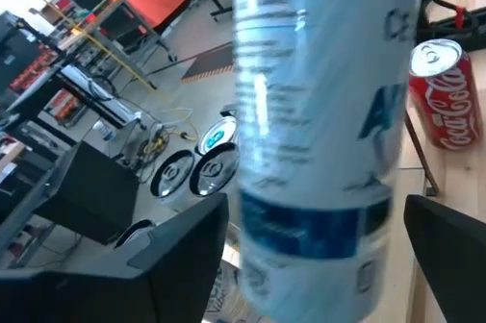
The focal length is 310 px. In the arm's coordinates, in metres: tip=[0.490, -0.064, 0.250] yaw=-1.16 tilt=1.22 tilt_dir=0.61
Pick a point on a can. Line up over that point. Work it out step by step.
Can: at (314, 121)
Going straight down, the gripper lands at: (317, 206)
Offset right in the picture ≈ 0.014 m
Offset up in the picture ≈ 0.003 m
Picture right, in the arm's axes = (cos(yaw), sin(yaw)) = (cos(-1.16), sin(-1.16)) = (0.399, -0.917)
Picture up, in the arm's axes = (-sin(yaw), cos(yaw)) = (0.917, 0.399)
Move = offset right × picture right + offset up × picture up = 0.014 × (0.399, -0.917) + 0.003 × (0.917, 0.399) = (0.008, -0.012) m
Goal = tip + move = (0.490, -0.064) + (0.008, -0.012) = (0.498, -0.076) m
Length of the move = √(0.008² + (-0.012)²) = 0.014 m
Lined up before moving (within 0.02 m)? 0.014 < 0.02, so yes
